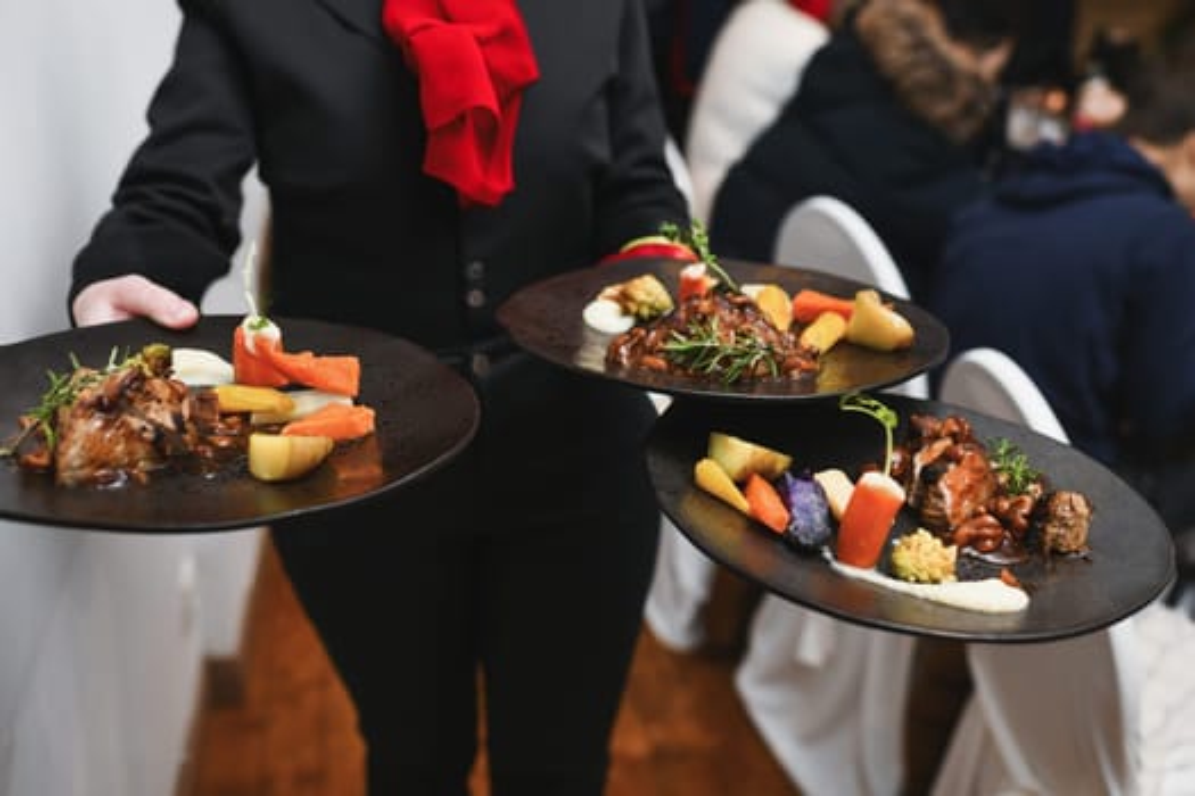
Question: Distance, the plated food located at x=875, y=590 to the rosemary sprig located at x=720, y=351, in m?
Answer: Approximately 0.21 m

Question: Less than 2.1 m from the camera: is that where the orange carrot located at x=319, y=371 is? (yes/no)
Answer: Yes

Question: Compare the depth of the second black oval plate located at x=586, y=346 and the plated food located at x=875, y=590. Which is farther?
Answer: The second black oval plate

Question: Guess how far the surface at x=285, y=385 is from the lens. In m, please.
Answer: Approximately 1.24 m

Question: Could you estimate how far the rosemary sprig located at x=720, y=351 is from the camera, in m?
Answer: Approximately 1.26 m

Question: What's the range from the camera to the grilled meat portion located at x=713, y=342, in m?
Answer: Approximately 1.26 m

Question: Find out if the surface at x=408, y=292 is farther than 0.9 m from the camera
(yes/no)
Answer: Yes

